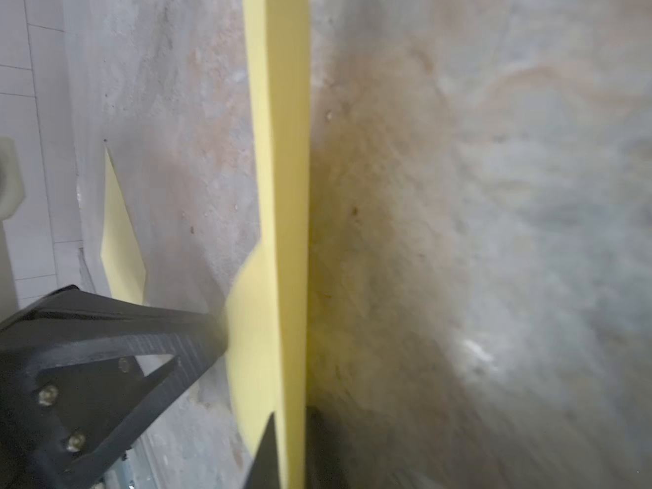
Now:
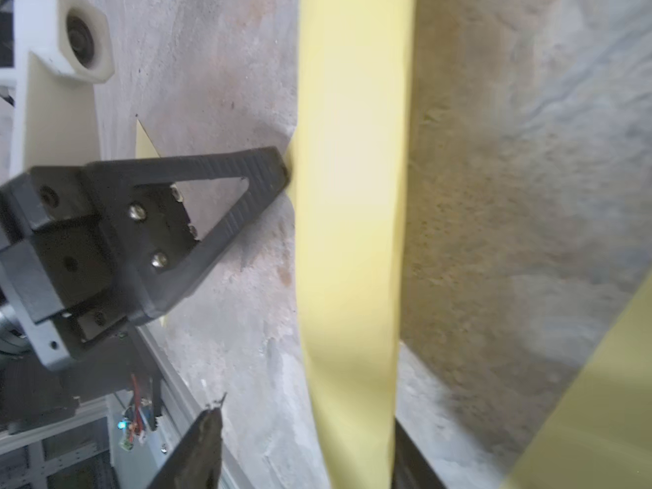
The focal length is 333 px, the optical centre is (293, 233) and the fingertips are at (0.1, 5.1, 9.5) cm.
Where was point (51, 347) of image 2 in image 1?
out of view
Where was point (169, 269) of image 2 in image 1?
[86, 452]
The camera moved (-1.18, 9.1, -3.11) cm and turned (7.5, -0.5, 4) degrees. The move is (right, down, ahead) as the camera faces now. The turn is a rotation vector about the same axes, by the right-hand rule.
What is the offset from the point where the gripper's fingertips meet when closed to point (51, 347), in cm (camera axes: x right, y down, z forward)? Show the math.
Same point in image 1: out of view, so can't triangulate
Depth ≈ 12.5 cm
Right of the camera ≈ -9.1 cm
Down from the camera ≈ 4.0 cm
From the fingertips = (right, down, depth) - fingertips = (-9.1, 4.0, 12.5) - (0.1, 5.1, 9.5) = (-9.2, -1.1, 3.0) cm
Would the fingertips close on that exact spot? no
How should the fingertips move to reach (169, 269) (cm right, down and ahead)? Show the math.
Same point in image 1: (86, 452)
Lens distortion: small
Corrected for the turn = (86, 452) rotated by (-7.5, 0.5, -4) degrees = (87, 535)
Shift in y = 535 - 269 = 266 px
Pixels from centre = 535 - 233 = 302 px
Depth = (focal length × move down - pixels from centre × move ahead) / shift = (333 × 9.1 - 302 × (-3.11)) / 266 = (3030.3 - (-939.22)) / 266 = 3969.52 / 266 = 14.9 cm
Right of the camera = (x - centre x) × depth / focal length = (169 - 293) × 14.9 / 333 = -5.5 cm
Down from the camera = (y - centre y) × depth / focal length = (269 - 233) × 14.9 / 333 = 1.6 cm
From the fingertips = (right, down, depth) - fingertips = (-5.5, 1.6, 14.9) - (0.1, 5.1, 9.5) = (-5.6, -3.5, 5.4) cm
Would the fingertips close on that exact spot? no
